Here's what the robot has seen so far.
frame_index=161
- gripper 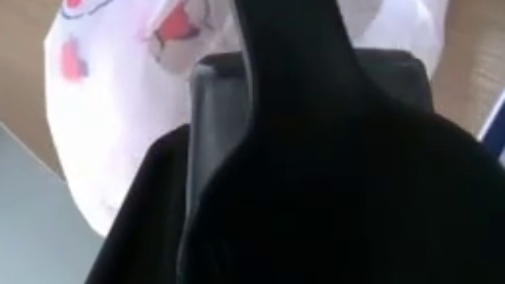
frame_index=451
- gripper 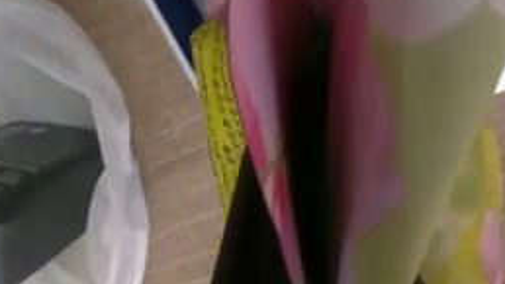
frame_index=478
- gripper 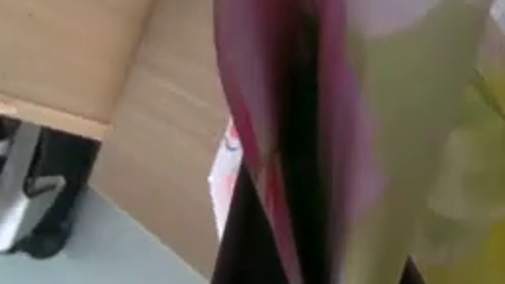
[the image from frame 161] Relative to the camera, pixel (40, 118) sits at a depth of 577 millimeters.
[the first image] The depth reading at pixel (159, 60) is 483 millimeters.
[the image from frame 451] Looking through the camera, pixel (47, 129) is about 282 millimeters away.
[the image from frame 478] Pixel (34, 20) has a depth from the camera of 595 millimeters.
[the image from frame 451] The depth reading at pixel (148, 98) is 275 millimeters.
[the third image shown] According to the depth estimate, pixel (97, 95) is 665 millimeters from the camera.
